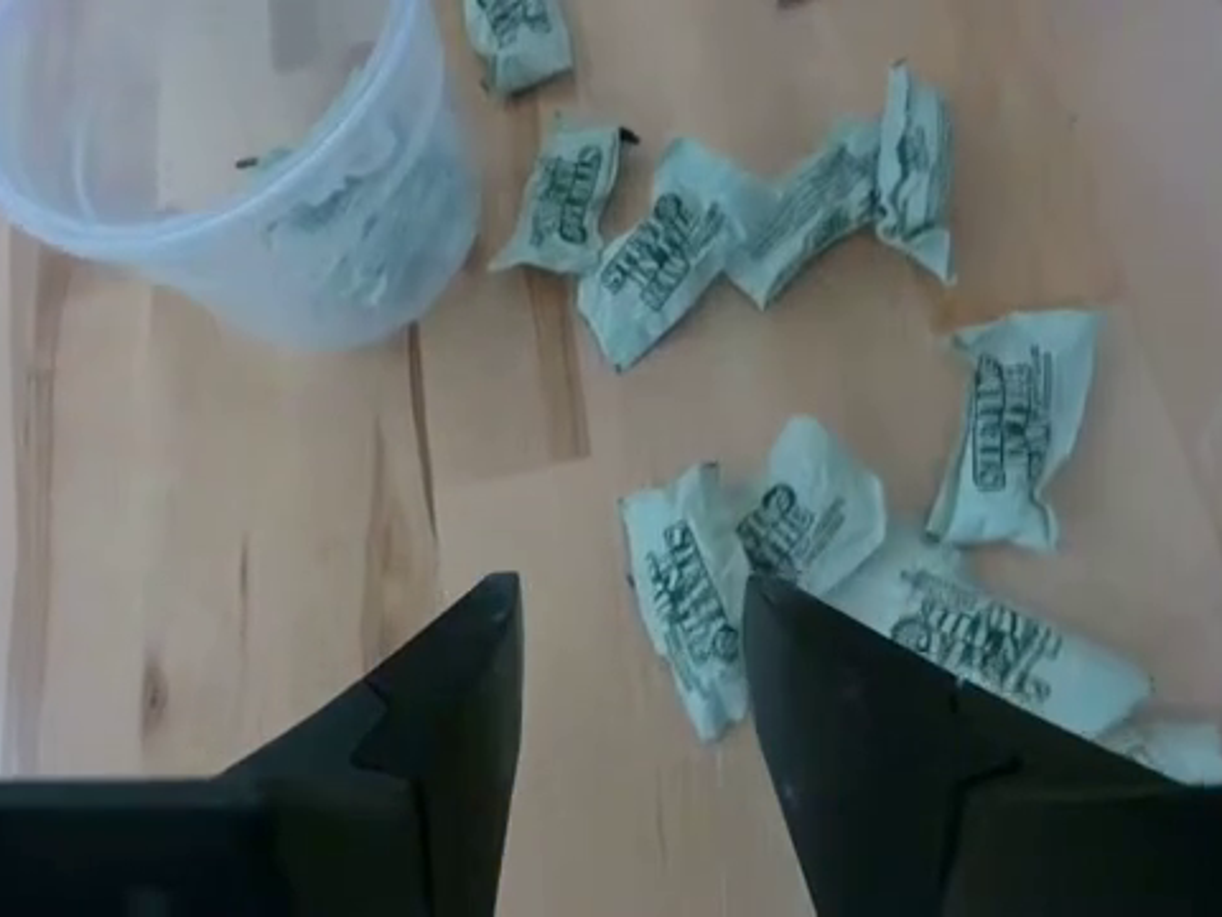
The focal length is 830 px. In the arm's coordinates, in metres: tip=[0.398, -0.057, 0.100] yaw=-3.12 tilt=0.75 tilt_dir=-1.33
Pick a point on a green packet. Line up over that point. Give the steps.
Green packet: at (1029, 352)
Where the gripper would land: (682, 691)
Error right in the picture: about 0.085 m
Error up in the picture: about 0.072 m
Picture right, in the arm's axes = (cos(yaw), sin(yaw)) = (cos(-3.12), sin(-3.12)) = (-1.000, -0.022)
Picture up, in the arm's axes = (-sin(yaw), cos(yaw)) = (0.022, -1.000)
Move = error right * picture right + error up * picture up = 0.085 * (-1.000, -0.022) + 0.072 * (0.022, -1.000) = (-0.083, -0.074) m
Target = tip + move = (0.398, -0.057) + (-0.083, -0.074) = (0.315, -0.131) m
Distance to move = sqrt((-0.083)^2 + (-0.074)^2) = 0.111 m
Lined up to begin with (within 0.02 m)? 0.111 >= 0.02, so no
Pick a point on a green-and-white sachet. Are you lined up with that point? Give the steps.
Green-and-white sachet: at (691, 571)
Where the gripper would land: (682, 691)
Error right in the picture: about 0.005 m
Error up in the picture: about 0.025 m
Picture right, in the arm's axes = (cos(yaw), sin(yaw)) = (cos(-3.12), sin(-3.12)) = (-1.000, -0.022)
Picture up, in the arm's axes = (-sin(yaw), cos(yaw)) = (0.022, -1.000)
Move = error right * picture right + error up * picture up = 0.005 * (-1.000, -0.022) + 0.025 * (0.022, -1.000) = (-0.004, -0.025) m
Target = tip + move = (0.398, -0.057) + (-0.004, -0.025) = (0.394, -0.082) m
Distance to move = sqrt((-0.004)^2 + (-0.025)^2) = 0.025 m
Lined up (within 0.02 m)? 0.025 >= 0.02, so no
